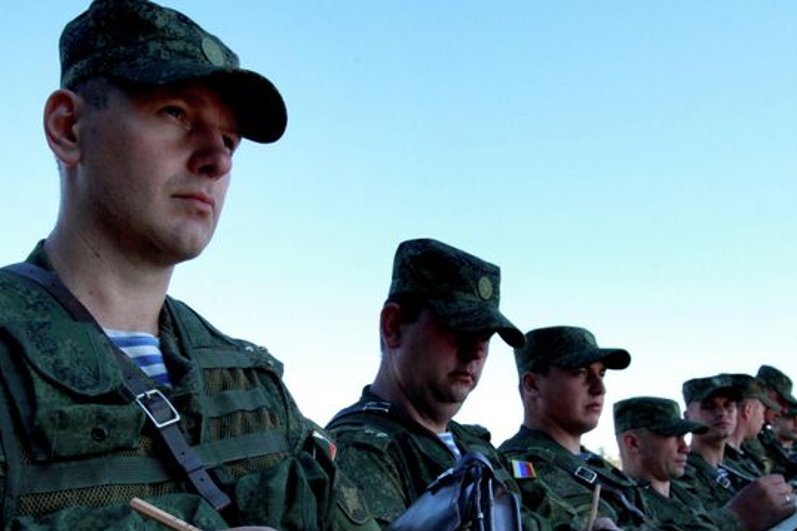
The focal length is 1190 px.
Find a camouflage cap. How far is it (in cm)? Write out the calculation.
Position in the image: (164, 60)
Opposite edges: (69, 24), (282, 104)
Apparent size = sqrt((282 - 69)^2 + (104 - 24)^2) = 228 px
True size: about 25.7 cm
Depth = focal length * true size / apparent size = 1190 * 25.7 / 228 = 134.1 cm
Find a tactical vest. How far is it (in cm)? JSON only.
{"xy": [92, 473], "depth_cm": 121.3}
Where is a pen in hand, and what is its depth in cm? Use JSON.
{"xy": [165, 518], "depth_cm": 104.2}
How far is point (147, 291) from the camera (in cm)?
137.8
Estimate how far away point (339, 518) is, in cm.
139.4
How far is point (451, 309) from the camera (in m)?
2.341
